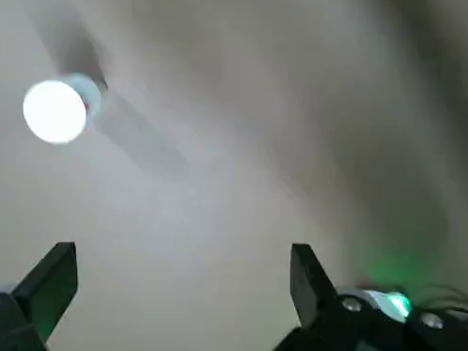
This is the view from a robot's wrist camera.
Operator: Robot, how far forward along the approach axis is the oil pot seen at (55, 111) from your fingertips (m)?
Robot: 0.208 m.
Operator: Is the oil pot seen at (55, 111) positioned to the left or right of the gripper in this frame?
Robot: Left.
Operator: From the gripper's perspective, how far above or below its aim is the oil pot seen at (55, 111) (m)?
Robot: Up 0.043 m.
